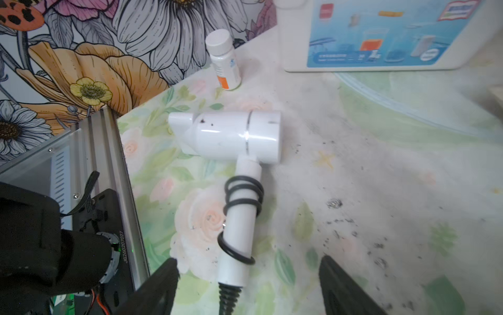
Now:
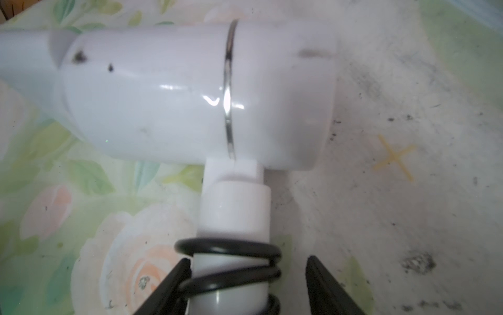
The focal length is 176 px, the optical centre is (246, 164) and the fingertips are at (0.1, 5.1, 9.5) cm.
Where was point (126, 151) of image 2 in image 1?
[208, 156]
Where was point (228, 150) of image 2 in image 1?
[246, 152]
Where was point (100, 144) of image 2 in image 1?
[202, 150]
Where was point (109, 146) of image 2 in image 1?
[204, 151]
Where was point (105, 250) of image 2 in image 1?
[190, 204]
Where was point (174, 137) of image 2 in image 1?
[228, 148]
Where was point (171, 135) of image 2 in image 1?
[228, 147]
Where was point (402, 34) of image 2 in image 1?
[330, 105]
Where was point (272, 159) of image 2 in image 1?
[264, 155]
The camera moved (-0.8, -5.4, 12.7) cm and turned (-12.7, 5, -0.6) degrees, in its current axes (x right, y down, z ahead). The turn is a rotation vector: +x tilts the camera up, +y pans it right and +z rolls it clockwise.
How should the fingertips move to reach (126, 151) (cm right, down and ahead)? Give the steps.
Match in image 1: (208, 156)
Lens distortion: small
Corrected for the turn = (208, 156) rotated by (12.7, -5, 0.6) degrees = (190, 115)
Shift in x = 190 - 126 = 64 px
Pixels from centre = 190 - 246 = -56 px
Depth = (focal length · move right - pixels from centre · move ahead) / shift = (176 · (-0.8) - (-56) · 12.7) / 64 = (-140.8 - (-711.2)) / 64 = 570.4 / 64 = 8.9 cm
Right of the camera = (x - centre x) · depth / focal length = (126 - 246) · 8.9 / 176 = -6.1 cm
Down from the camera = (y - centre y) · depth / focal length = (151 - 164) · 8.9 / 176 = -0.7 cm
Offset = (right, down, depth) - fingertips = (-6.1, -0.7, 8.9) - (0.1, 5.1, 9.5) = (-6.2, -5.8, -0.6) cm
Between the fingers? no
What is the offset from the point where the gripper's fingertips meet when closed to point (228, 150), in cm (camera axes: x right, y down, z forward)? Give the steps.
Match in image 1: (246, 152)
Lens distortion: small
Corrected for the turn = (246, 152) rotated by (12.7, -5, 0.6) degrees = (231, 111)
Shift in y = 111 - 150 = -39 px
Pixels from centre = 111 - 164 = -53 px
Depth = (focal length · move down - pixels from centre · move ahead) / shift = (176 · (-5.4) - (-53) · 12.7) / (-39) = (-950.4 - (-673.1)) / (-39) = -277.3 / (-39) = 7.1 cm
Right of the camera = (x - centre x) · depth / focal length = (228 - 246) · 7.1 / 176 = -0.7 cm
Down from the camera = (y - centre y) · depth / focal length = (150 - 164) · 7.1 / 176 = -0.6 cm
Offset = (right, down, depth) - fingertips = (-0.7, -0.6, 7.1) - (0.1, 5.1, 9.5) = (-0.8, -5.7, -2.4) cm
Between the fingers? no
